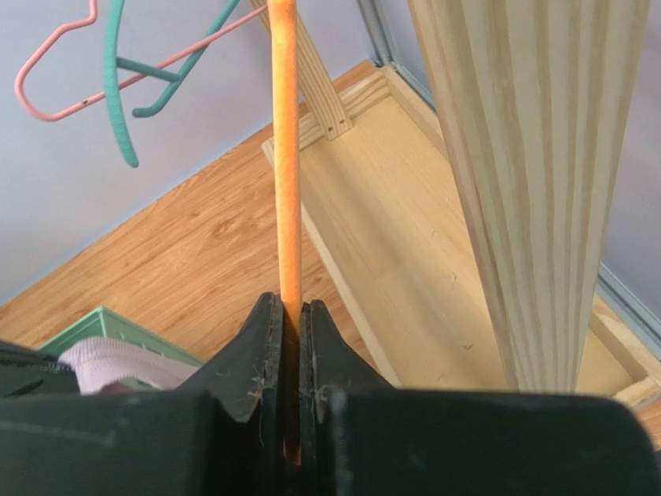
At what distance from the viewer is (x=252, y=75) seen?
0.837 metres

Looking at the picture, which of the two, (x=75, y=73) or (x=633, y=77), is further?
(x=75, y=73)

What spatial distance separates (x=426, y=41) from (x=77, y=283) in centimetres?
92.3

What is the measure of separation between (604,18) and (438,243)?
57.3cm

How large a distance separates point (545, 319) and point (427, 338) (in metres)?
0.385

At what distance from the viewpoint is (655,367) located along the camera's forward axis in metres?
0.492

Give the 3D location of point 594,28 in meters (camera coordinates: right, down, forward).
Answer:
(0.057, -0.047, 0.113)

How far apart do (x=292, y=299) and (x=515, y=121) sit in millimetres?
70

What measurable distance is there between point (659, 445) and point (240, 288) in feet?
1.755

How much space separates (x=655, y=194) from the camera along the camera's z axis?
0.448m

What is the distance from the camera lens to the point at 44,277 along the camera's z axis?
92.8cm

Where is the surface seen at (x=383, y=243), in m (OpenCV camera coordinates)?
(0.072, -0.006, 0.706)

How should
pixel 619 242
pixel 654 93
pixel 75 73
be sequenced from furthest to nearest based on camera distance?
pixel 75 73
pixel 619 242
pixel 654 93

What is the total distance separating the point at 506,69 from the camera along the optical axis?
11.1 cm

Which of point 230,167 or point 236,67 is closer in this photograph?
point 236,67

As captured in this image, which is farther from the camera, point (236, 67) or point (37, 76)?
point (236, 67)

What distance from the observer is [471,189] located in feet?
0.477

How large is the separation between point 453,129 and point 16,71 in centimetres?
74.6

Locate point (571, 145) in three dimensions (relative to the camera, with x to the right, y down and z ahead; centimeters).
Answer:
(6.6, -2.8, 14.4)

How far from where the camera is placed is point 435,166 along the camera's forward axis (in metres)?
0.736

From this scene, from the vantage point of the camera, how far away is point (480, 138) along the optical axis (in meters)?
0.125

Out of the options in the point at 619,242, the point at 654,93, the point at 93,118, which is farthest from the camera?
the point at 93,118

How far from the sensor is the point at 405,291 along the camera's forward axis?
661 millimetres
